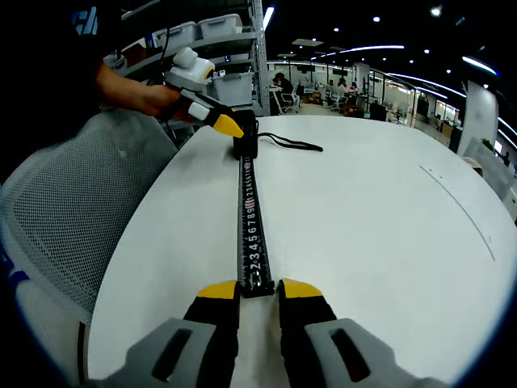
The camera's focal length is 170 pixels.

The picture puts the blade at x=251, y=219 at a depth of 173 millimetres.
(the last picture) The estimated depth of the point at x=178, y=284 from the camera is 128 millimetres.
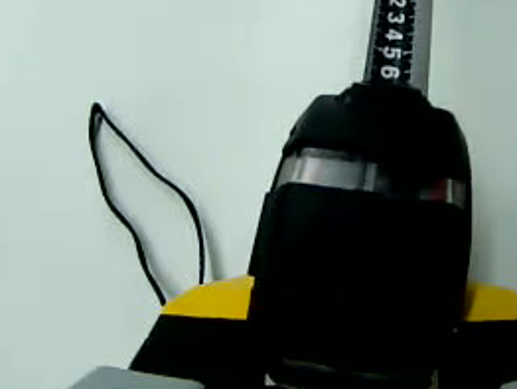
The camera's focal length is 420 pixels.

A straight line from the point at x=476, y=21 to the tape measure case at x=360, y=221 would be 161 millimetres long.
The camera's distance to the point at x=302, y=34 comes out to 198 millimetres.
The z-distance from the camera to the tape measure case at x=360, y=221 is 81 millimetres.
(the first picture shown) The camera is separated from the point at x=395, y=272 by 115 millimetres.
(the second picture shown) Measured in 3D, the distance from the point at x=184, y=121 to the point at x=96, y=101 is 59 millimetres.
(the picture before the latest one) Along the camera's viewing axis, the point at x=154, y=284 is 126 millimetres out.
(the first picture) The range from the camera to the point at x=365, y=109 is 3552 millimetres.
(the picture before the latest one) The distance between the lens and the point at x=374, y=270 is 122 millimetres.
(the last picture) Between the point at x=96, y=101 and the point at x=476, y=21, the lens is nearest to the point at x=476, y=21.
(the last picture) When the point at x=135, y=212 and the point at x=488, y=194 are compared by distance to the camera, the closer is the point at x=488, y=194.
